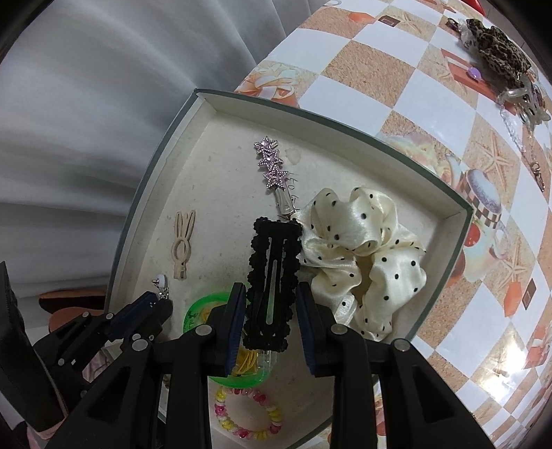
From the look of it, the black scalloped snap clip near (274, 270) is 11.5 centimeters from the camera.
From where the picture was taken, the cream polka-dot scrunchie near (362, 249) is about 9.4 centimeters away.
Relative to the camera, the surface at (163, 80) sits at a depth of 29.3 centimeters.
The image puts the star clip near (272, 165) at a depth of 14.5 centimeters.
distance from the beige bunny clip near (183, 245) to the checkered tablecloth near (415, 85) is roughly 23.9 centimeters
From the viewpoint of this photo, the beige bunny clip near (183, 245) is 16.3 centimeters away.
